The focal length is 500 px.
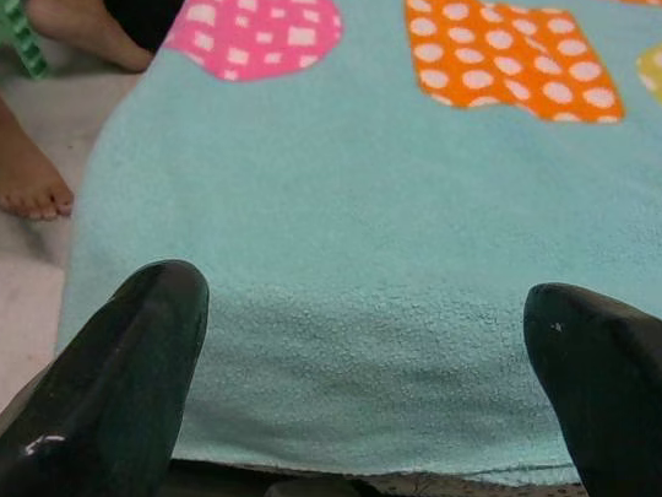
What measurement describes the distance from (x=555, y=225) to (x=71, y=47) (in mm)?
1045

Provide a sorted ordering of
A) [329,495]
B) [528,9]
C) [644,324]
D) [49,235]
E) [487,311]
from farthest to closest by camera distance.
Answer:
1. [49,235]
2. [528,9]
3. [329,495]
4. [487,311]
5. [644,324]

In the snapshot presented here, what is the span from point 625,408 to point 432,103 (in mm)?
242

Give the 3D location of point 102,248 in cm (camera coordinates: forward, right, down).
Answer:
(20.5, -9.4, 0.0)

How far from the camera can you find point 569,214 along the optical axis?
0.241 metres

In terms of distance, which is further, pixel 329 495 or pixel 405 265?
pixel 329 495

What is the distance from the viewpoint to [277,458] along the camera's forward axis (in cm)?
22.1

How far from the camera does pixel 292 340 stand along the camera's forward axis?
19.2 cm

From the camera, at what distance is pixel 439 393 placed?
0.645 ft

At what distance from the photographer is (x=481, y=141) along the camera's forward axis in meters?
0.269

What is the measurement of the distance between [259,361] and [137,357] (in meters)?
0.128

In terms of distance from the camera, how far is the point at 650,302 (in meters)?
0.210

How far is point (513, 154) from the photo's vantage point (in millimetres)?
266

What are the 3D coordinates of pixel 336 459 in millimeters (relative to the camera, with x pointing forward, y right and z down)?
(218, 2, 93)

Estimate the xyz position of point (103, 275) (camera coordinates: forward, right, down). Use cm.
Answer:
(20.1, -9.1, 1.1)

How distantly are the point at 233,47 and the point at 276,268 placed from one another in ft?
0.522

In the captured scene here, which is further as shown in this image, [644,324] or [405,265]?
[405,265]

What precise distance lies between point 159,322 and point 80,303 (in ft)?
0.477

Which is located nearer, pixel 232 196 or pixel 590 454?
pixel 590 454

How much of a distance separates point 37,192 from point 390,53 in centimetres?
65.5

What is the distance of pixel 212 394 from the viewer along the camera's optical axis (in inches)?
7.77

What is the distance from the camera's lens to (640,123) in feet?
0.984

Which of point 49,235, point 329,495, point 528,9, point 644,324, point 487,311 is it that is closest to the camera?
point 644,324
